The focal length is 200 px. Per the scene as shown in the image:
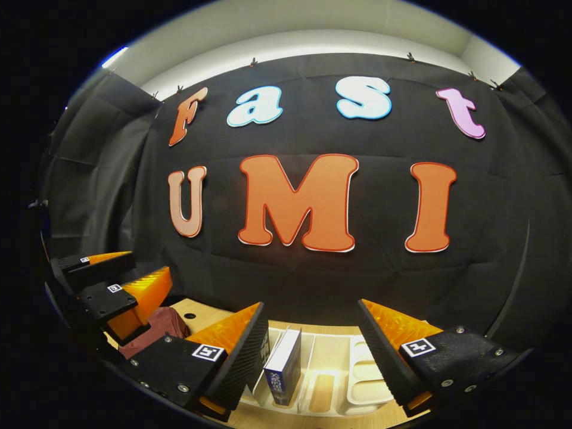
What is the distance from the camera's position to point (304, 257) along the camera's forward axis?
1.743 ft

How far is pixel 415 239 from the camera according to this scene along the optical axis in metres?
0.417

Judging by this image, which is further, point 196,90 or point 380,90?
point 196,90

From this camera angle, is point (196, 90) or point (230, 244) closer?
point (230, 244)

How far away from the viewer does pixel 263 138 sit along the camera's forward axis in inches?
22.90

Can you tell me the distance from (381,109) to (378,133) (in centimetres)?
11.2

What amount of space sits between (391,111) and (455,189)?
0.329m

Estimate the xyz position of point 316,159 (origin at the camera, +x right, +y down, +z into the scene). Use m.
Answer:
(0.082, -0.171, 0.501)

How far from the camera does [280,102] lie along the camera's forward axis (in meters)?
0.586

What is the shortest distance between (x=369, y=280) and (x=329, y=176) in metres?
0.356

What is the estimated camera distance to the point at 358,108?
480 millimetres

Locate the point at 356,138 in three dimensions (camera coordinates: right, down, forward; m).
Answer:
(0.194, -0.247, 0.474)

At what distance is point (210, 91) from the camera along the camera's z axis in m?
0.738

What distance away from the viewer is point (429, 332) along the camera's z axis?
0.063 m

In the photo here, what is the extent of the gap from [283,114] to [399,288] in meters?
0.742

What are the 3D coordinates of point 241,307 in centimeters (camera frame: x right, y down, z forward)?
(-18.7, 41.5, 66.0)

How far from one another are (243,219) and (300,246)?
0.199m

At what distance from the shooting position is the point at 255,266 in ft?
1.943

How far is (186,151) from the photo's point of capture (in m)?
0.713

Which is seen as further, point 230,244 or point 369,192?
point 230,244

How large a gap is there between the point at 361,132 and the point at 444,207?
13.22 inches
